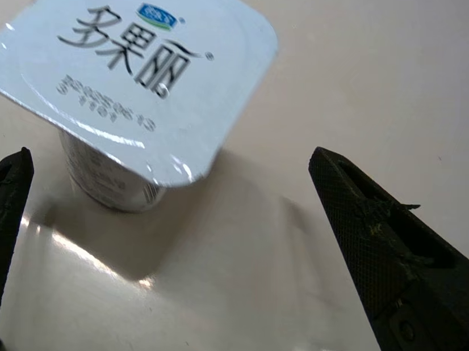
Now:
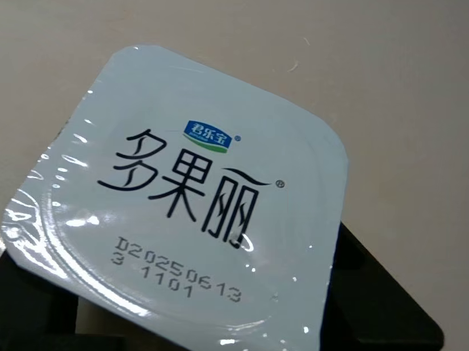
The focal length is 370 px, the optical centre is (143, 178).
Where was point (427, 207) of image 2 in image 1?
[399, 122]
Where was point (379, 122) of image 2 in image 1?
[360, 51]
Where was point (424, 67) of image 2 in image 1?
[408, 4]
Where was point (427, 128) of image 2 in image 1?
[406, 56]
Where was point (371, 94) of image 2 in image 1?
[355, 27]
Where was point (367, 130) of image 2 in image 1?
[349, 57]
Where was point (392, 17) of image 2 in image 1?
out of view
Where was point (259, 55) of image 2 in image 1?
out of view
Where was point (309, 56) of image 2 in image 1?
out of view
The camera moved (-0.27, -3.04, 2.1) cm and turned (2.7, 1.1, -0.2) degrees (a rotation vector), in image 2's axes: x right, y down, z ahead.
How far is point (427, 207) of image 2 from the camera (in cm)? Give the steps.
Same point in image 1: (399, 122)
Lens distortion: small
Without the rotation = (399, 122) rotated by (-2.7, -1.1, 0.2) degrees = (387, 141)
Disparity in y = 141 − 207 = -66 px
Pixels from centre = 141 − 178 = -37 px
Depth = (focal length × move down − pixels from centre × move ahead) ÷ disparity = (370 × (-3.04) − (-37) × 2.1) ÷ (-66) = (-1124.8 − (-77.7)) ÷ (-66) = -1047.1 ÷ (-66) = 15.9 cm
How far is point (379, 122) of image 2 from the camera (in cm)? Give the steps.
Same point in image 1: (360, 51)
Lens distortion: small
Without the rotation = (360, 51) rotated by (-2.7, -1.1, 0.2) degrees = (348, 72)
Disparity in y = 72 − 122 = -50 px
Pixels from centre = 72 − 178 = -106 px
Depth = (focal length × move down − pixels from centre × move ahead) ÷ disparity = (370 × (-3.04) − (-106) × 2.1) ÷ (-50) = (-1124.8 − (-222.6)) ÷ (-50) = -902.2 ÷ (-50) = 18.0 cm
